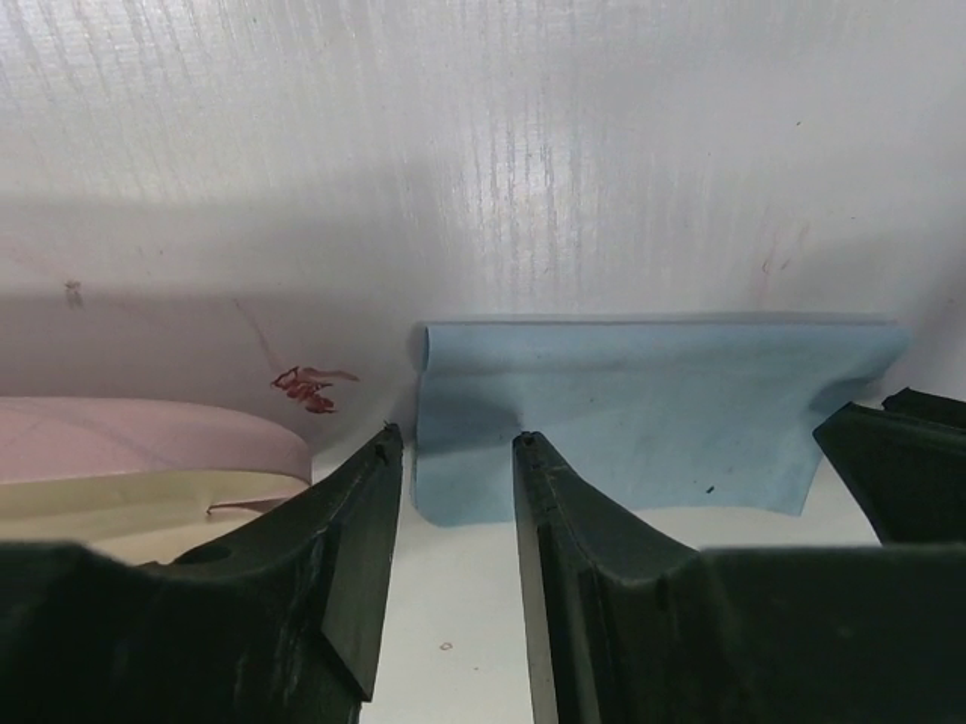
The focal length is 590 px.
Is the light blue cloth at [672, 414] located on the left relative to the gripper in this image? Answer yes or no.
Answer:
No.
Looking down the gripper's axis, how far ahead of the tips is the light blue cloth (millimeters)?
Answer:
About 16 mm.
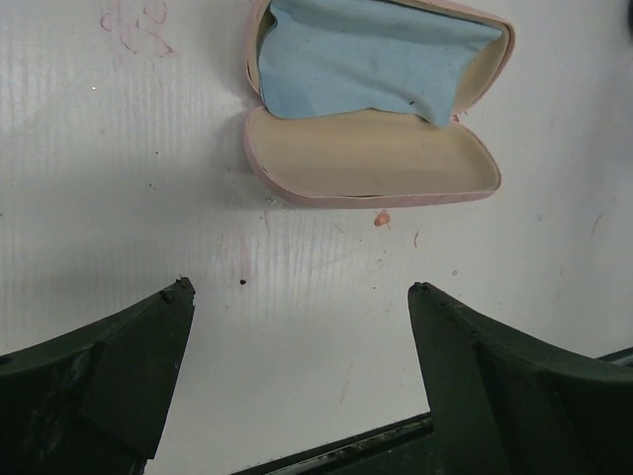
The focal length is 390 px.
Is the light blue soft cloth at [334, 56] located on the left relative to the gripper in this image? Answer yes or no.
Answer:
No.
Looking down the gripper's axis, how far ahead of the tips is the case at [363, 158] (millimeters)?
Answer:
About 105 mm.
